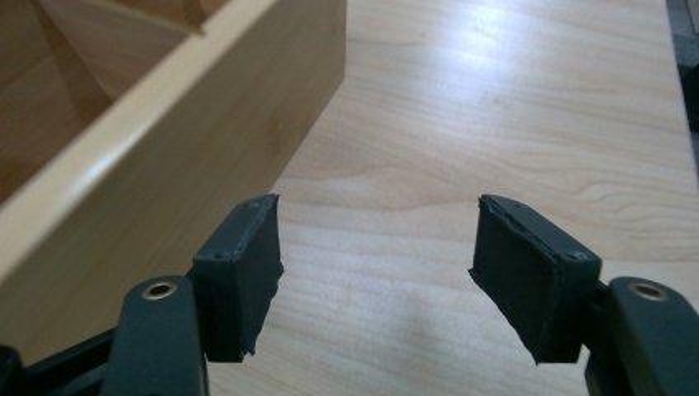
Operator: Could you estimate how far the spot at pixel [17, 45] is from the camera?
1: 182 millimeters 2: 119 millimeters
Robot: 2
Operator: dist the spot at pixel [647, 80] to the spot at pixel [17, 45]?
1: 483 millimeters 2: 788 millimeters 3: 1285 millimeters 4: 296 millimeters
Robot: 4
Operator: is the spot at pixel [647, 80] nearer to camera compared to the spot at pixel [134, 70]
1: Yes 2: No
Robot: 2
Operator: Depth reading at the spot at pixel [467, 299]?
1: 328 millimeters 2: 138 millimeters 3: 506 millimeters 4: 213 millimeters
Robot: 2
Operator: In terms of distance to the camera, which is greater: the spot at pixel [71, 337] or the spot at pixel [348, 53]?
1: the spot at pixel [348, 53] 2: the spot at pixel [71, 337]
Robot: 1
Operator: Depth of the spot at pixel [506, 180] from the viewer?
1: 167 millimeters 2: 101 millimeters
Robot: 1
